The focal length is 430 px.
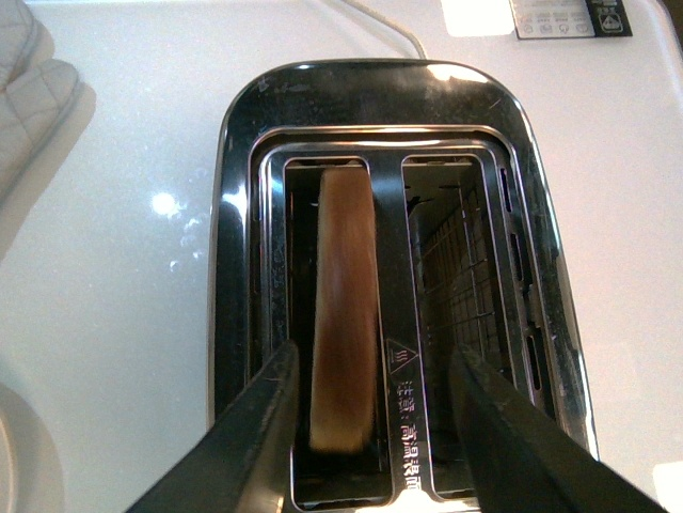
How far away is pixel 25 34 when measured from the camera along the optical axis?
15.13 inches

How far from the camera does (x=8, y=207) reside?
1.199 feet

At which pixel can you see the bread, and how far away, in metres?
(344, 310), 0.156 metres

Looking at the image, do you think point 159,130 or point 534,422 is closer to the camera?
point 534,422

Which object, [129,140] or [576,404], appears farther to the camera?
[129,140]

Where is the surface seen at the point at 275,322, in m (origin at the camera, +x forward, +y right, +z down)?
(0.172, -0.027, 0.025)

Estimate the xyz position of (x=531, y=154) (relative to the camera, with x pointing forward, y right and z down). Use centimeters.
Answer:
(19.9, 8.9, -5.0)

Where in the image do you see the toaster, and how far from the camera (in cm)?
(243, 150), 19.0 cm

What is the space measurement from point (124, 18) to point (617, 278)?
21.48 inches

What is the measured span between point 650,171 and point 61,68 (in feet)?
1.883

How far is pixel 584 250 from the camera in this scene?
399 mm

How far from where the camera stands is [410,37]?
0.428 metres

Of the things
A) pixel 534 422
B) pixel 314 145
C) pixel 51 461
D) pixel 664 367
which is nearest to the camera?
pixel 534 422

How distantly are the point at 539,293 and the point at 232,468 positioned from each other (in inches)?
6.26

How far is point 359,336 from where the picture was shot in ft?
0.507

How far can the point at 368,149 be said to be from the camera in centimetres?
19.2

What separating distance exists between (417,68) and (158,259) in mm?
268

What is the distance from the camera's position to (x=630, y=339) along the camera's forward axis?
378mm

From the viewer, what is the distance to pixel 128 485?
12.47 inches
